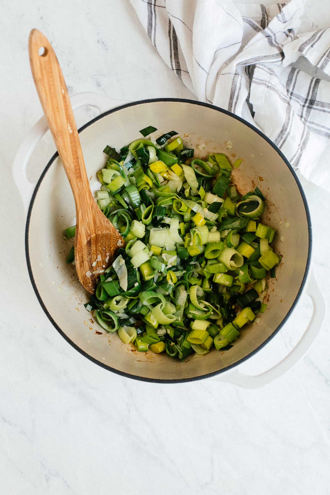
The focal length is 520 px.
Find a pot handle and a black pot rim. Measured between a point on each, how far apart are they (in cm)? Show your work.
Pot handle: pixel (41, 132), depth ≈ 52.2 cm
Black pot rim: pixel (179, 379), depth ≈ 52.8 cm
Gap across the image ≈ 28.7 cm
Depth gap = 52.8 - 52.2 = 0.6 cm
Straight-line distance = sqrt(gap across the image^2 + depth gap^2) = sqrt(28.7^2 + 0.6^2) = 28.7 cm
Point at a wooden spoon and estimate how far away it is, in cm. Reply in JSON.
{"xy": [72, 162], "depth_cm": 50.3}
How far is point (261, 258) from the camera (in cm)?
59.5
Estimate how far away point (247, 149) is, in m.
0.589
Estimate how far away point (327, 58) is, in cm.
58.6
